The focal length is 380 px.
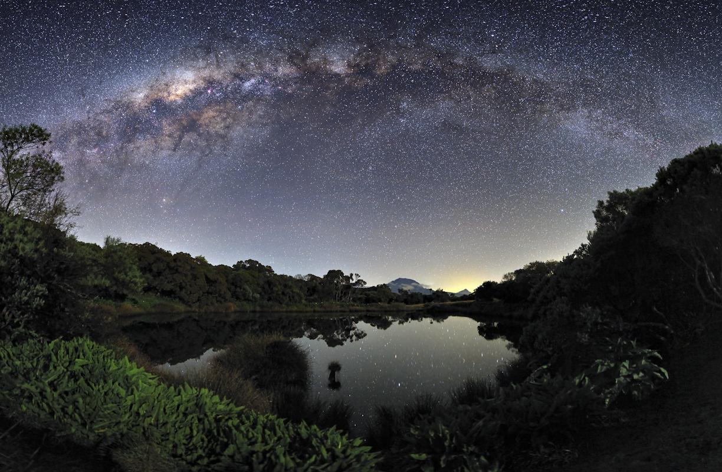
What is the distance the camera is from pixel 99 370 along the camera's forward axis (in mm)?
6234

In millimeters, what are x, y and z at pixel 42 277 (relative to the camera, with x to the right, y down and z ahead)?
(-9182, 1181, 11023)

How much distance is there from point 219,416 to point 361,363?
716 inches

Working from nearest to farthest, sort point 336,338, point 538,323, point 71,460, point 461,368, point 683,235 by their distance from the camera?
1. point 71,460
2. point 683,235
3. point 538,323
4. point 461,368
5. point 336,338

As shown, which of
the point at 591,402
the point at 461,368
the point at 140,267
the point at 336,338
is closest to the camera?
the point at 591,402

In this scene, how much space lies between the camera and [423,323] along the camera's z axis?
198 feet

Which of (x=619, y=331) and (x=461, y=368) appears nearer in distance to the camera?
(x=619, y=331)

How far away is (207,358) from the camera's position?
22.3 metres

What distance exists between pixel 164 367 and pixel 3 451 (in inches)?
564

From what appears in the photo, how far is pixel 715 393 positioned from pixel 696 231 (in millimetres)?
4649

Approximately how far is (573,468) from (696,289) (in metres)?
8.78

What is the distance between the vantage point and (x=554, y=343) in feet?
38.7

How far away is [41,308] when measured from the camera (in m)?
11.1

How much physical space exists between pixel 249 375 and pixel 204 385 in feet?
22.0

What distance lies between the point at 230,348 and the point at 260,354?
2467mm

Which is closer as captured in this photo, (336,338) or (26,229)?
(26,229)

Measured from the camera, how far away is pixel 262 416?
5.86 m

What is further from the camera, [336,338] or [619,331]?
[336,338]

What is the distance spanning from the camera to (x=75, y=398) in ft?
18.1

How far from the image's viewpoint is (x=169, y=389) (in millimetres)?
6059

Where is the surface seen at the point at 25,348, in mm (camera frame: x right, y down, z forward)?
(-6369, 2134, 7270)

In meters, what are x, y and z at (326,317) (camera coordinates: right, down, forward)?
(-6.42, 15.10, 71.25)

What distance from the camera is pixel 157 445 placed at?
16.9ft
